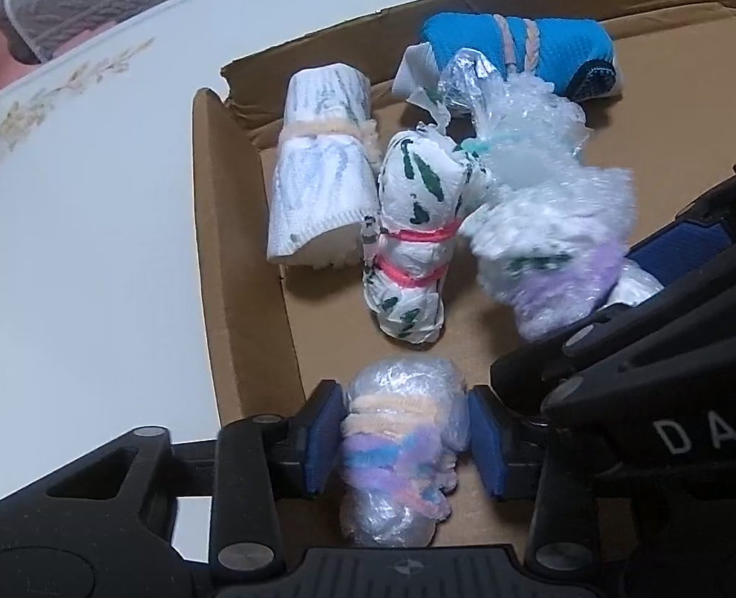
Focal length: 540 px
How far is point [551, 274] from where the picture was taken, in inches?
About 4.8 in from the camera.
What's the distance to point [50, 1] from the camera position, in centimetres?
Roughly 79.2 cm from the viewpoint.
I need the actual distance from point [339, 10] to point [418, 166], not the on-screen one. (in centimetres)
~17.3 cm
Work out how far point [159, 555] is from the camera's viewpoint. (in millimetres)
62 mm from the camera.
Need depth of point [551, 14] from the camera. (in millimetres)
Its depth is about 193 mm.
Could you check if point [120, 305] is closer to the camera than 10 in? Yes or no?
Yes
